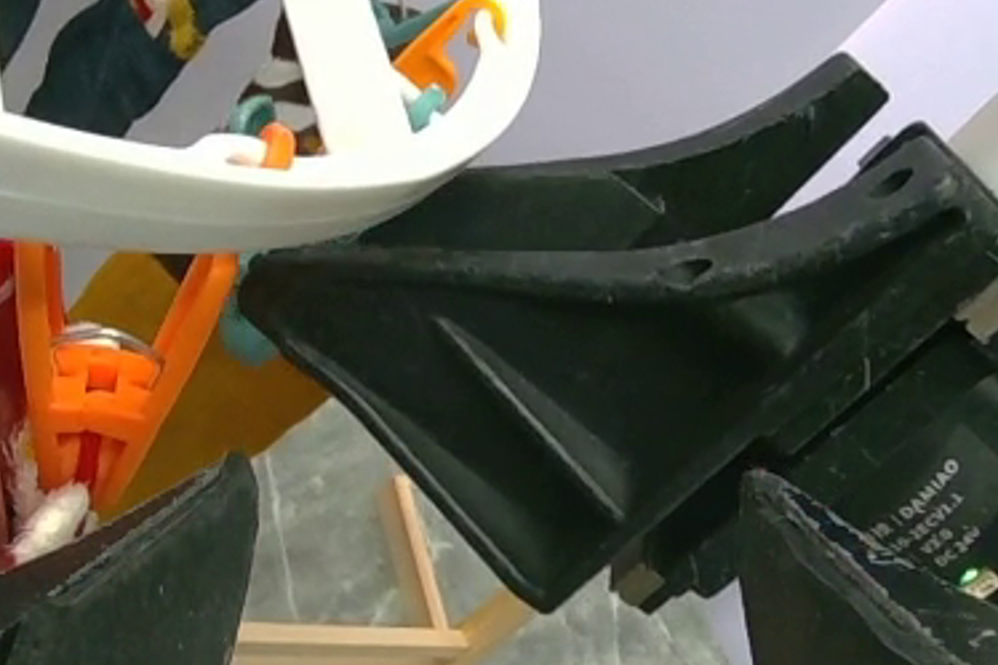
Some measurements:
Prompt: How much lateral travel brings the tool tip in line with the orange clip at [102, 385] (cm)? Roughly is fine.
Response: Just about 6cm to the left.

Prompt: Forward gap along the approach axis between gripper tips and the orange clip at [102, 385] (cm)? Roughly is fine.
Response: It's 2cm.

